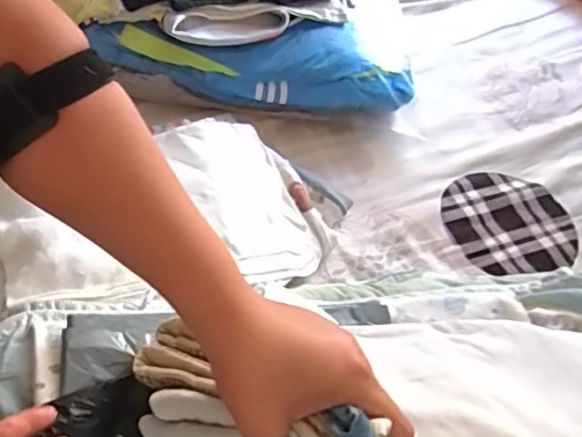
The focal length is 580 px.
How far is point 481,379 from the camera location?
0.490m

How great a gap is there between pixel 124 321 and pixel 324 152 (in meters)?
0.498

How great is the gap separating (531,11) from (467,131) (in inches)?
14.86

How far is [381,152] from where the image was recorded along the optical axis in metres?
0.941

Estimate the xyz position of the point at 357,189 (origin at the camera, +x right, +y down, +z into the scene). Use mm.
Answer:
(87, -46, 900)

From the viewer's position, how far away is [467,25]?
115.0 cm

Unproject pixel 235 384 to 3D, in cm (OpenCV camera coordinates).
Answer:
(-3.2, 8.6, 31.5)

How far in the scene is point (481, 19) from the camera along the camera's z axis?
3.834 ft

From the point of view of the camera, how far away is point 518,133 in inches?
41.28

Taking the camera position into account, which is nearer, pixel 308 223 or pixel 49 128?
pixel 49 128

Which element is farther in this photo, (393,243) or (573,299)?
(393,243)

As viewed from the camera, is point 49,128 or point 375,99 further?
point 375,99

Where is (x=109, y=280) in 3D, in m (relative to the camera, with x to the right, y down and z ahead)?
(-0.195, 0.067, 0.599)

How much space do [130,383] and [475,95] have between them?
812 millimetres

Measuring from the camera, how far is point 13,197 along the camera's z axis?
0.643m

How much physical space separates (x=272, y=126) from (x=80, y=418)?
566mm

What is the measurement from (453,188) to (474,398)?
528 mm

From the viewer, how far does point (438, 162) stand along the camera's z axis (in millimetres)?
966

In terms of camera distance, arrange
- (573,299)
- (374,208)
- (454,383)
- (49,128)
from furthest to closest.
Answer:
(374,208), (573,299), (454,383), (49,128)

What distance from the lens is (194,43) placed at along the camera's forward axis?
79.5 cm

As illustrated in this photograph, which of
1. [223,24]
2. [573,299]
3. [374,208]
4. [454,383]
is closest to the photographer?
[454,383]

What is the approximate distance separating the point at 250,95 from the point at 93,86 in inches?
23.43

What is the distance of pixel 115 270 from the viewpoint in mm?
604
